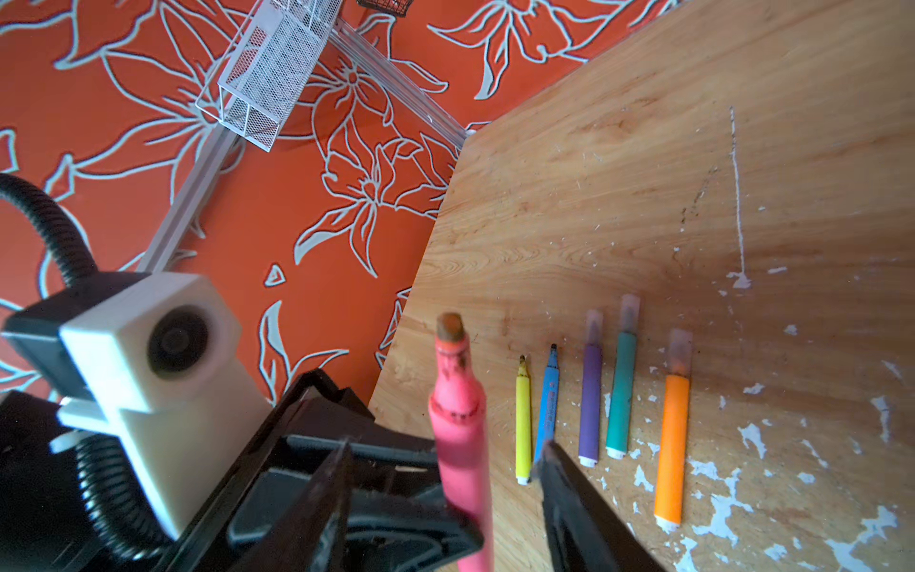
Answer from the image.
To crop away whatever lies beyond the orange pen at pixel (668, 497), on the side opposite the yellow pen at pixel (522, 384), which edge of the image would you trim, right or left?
right
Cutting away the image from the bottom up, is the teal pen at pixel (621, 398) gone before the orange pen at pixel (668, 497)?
no
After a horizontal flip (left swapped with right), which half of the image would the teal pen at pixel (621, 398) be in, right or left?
left
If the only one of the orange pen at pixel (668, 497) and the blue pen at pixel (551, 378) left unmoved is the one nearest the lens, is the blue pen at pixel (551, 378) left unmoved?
no
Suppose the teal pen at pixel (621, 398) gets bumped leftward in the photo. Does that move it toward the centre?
yes
